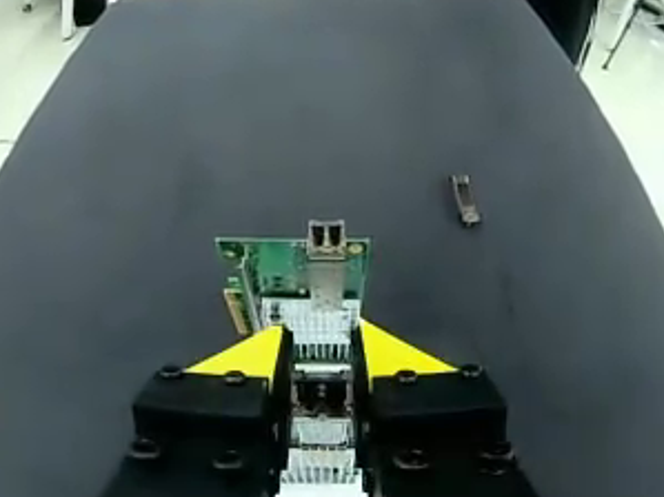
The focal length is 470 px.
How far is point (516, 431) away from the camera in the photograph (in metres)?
0.278

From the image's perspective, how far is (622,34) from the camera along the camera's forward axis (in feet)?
5.956

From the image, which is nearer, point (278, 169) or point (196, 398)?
point (196, 398)

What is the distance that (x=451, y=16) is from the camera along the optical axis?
0.568 meters

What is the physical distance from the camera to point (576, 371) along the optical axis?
11.69 inches

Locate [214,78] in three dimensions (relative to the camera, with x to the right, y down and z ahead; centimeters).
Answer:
(-13.4, -18.8, 49.3)

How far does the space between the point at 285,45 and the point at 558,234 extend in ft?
1.251

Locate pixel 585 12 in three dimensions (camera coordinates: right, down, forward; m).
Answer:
(0.515, -0.453, 0.755)

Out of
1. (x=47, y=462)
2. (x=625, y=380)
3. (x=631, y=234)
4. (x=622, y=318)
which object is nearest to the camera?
(x=47, y=462)

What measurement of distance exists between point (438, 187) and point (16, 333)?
378 millimetres

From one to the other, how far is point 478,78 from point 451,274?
260 millimetres

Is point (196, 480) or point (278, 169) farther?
point (278, 169)

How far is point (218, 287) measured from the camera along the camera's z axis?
34.7 centimetres

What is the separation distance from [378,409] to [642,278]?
34.8cm

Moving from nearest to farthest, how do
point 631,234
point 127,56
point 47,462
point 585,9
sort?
point 47,462
point 631,234
point 127,56
point 585,9

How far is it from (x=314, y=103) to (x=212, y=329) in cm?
26.0

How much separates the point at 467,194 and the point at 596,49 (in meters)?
2.175

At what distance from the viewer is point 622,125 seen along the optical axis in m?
1.623

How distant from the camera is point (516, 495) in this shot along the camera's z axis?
71mm

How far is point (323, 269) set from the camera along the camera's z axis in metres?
0.202

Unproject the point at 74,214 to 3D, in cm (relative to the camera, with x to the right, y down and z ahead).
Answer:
(-23.7, -2.3, 38.7)

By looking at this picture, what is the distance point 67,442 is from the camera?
27.2cm

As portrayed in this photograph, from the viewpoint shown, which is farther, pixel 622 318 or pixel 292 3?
pixel 292 3
